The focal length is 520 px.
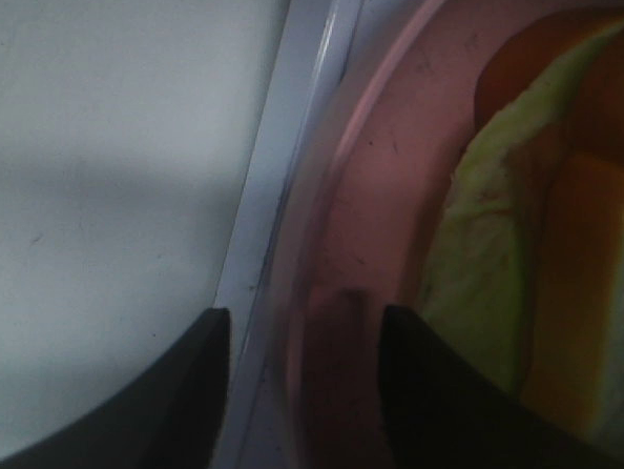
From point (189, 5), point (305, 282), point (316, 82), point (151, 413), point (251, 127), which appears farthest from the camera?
point (251, 127)

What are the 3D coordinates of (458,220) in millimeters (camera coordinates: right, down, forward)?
(39, -4, 140)

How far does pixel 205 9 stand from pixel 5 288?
105 millimetres

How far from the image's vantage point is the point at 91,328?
17.6 centimetres

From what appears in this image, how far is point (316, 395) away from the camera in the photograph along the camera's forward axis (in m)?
0.15

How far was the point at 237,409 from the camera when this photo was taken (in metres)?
0.15

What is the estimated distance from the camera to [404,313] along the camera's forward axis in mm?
114

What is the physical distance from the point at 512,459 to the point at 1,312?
0.501 ft

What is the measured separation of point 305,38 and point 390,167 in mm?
42

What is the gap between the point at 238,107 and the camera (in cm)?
17.7

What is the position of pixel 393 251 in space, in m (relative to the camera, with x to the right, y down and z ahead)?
(0.023, 0.005, 0.150)

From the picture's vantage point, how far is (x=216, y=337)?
0.10 m

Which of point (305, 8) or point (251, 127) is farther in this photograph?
point (251, 127)

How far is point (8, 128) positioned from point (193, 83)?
0.06 meters

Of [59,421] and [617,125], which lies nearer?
[617,125]

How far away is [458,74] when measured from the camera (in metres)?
0.14

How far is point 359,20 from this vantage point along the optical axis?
0.14 m

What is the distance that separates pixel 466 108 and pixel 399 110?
23 mm

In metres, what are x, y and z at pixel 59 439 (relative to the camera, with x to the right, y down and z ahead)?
(-0.032, 0.026, 0.069)

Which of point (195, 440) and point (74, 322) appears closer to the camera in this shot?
point (195, 440)

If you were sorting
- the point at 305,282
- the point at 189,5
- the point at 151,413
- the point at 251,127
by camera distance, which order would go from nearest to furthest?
1. the point at 151,413
2. the point at 305,282
3. the point at 189,5
4. the point at 251,127

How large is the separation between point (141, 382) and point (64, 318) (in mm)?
100

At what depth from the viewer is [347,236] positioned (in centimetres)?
14.2
